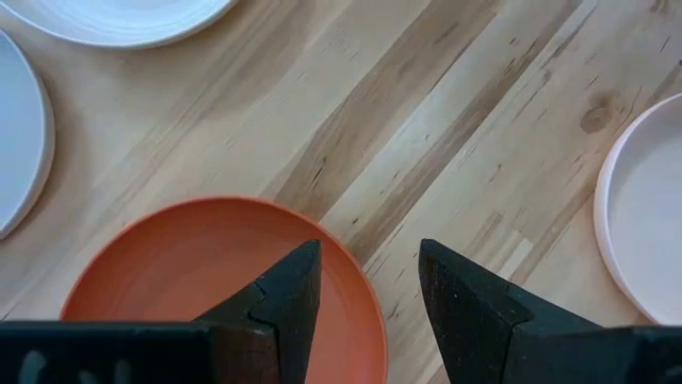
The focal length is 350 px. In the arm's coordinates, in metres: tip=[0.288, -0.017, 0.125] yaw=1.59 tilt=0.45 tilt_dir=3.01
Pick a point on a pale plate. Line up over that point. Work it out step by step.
Pale plate: pixel (637, 195)
Spot straight below the gripper: (344, 240)
Offset right in the picture ≈ 0.226 m
Offset up in the picture ≈ 0.034 m
Picture right, in the arm's axes = (cos(yaw), sin(yaw)) = (cos(1.59), sin(1.59)) = (-0.019, 1.000)
Picture up, in the arm's axes = (-sin(yaw), cos(yaw)) = (-1.000, -0.019)
Move = offset right × picture right + offset up × picture up = 0.226 × (-0.019, 1.000) + 0.034 × (-1.000, -0.019) = (-0.038, 0.225) m
Goal = tip + move = (0.288, -0.017) + (-0.038, 0.225) = (0.250, 0.208) m
Distance to move = √((-0.038)² + 0.225²) = 0.228 m
Lined up already (within 0.02 m)? 0.228 ≥ 0.02, so no
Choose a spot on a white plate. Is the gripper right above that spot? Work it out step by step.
White plate: pixel (102, 22)
Spot straight below the gripper: (344, 240)
Offset right in the picture ≈ -0.167 m
Offset up in the picture ≈ 0.149 m
Picture right, in the arm's axes = (cos(yaw), sin(yaw)) = (cos(1.59), sin(1.59)) = (-0.019, 1.000)
Picture up, in the arm's axes = (-sin(yaw), cos(yaw)) = (-1.000, -0.019)
Move = offset right × picture right + offset up × picture up = -0.167 × (-0.019, 1.000) + 0.149 × (-1.000, -0.019) = (-0.146, -0.170) m
Goal = tip + move = (0.288, -0.017) + (-0.146, -0.170) = (0.142, -0.187) m
Distance to move = √((-0.146)² + (-0.170)²) = 0.224 m
Lined up (within 0.02 m)? 0.224 ≥ 0.02, so no
